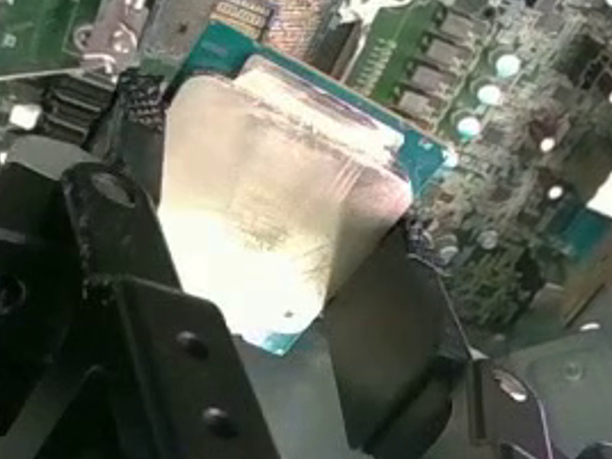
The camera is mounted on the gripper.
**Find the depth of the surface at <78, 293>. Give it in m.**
0.102 metres

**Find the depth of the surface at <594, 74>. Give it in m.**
0.329 metres

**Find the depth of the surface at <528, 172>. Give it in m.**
0.358 metres

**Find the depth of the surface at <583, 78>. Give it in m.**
0.327 metres

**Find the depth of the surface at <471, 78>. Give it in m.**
0.334 metres

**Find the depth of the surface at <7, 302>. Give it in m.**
0.103 metres

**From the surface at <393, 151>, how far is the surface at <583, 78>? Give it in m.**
0.200 metres

